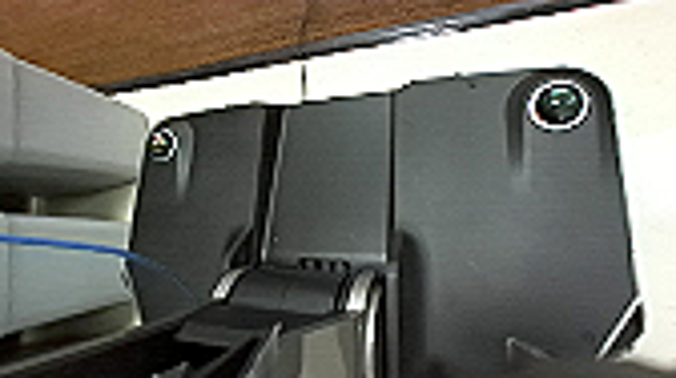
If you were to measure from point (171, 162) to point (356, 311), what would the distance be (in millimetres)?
400

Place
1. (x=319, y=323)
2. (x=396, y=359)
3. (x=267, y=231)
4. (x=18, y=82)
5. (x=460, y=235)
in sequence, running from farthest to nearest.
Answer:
(x=18, y=82), (x=267, y=231), (x=460, y=235), (x=396, y=359), (x=319, y=323)

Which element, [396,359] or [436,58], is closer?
[396,359]

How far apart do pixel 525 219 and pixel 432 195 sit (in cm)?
10.0

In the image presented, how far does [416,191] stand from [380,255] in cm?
9.1

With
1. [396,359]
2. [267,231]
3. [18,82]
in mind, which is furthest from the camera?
[18,82]

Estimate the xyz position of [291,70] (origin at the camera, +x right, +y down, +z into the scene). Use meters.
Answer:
(-0.096, -0.252, 0.772)

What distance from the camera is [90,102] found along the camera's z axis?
2.518ft

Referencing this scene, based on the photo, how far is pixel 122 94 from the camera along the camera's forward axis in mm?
947

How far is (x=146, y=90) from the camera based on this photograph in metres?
0.92

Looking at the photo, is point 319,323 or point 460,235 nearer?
point 319,323

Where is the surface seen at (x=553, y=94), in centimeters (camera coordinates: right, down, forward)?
(22.6, -9.9, 38.0)

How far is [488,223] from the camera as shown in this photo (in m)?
0.40

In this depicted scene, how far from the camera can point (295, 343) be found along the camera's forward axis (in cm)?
25.7

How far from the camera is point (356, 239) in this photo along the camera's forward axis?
46.8 centimetres

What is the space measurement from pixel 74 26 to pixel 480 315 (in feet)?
4.16

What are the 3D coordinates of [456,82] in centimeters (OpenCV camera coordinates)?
(14.2, -12.7, 43.3)

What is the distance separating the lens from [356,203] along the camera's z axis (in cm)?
47.9

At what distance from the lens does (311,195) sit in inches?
19.89

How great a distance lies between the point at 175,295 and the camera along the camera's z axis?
0.51m

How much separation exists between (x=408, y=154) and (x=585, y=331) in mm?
250

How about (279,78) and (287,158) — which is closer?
(287,158)

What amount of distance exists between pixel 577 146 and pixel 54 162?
879 millimetres
